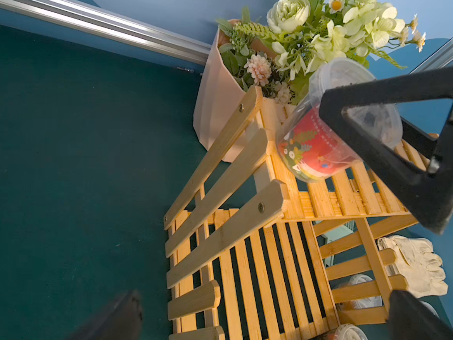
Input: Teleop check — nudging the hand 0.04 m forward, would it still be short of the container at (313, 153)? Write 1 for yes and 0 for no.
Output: 1
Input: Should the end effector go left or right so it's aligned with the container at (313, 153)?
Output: right
